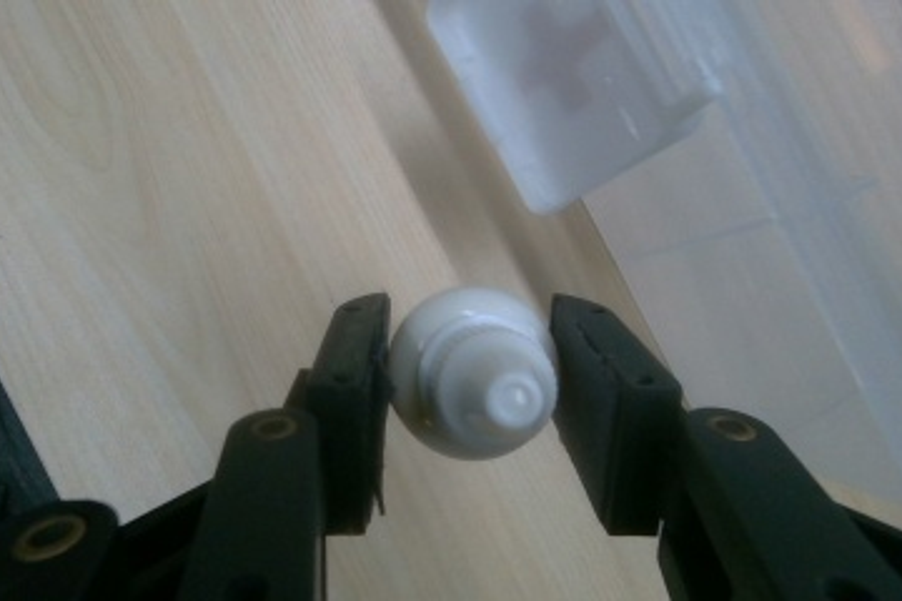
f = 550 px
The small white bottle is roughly 27 millimetres across.
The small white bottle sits 82 millimetres from the camera.
